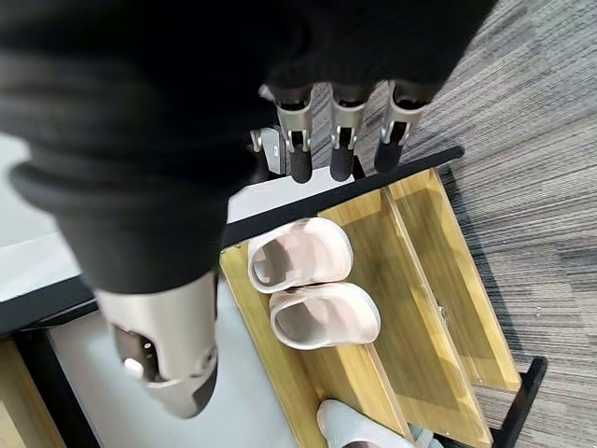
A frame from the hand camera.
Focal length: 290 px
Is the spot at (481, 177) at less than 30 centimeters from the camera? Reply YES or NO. NO
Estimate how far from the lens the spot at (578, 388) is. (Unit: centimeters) 62.3 centimeters
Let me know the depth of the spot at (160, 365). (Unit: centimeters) 7.0 centimeters
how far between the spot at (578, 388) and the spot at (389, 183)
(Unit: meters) 0.637 meters
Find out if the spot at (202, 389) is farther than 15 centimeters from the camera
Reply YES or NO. NO
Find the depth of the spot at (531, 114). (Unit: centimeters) 54.1 centimeters
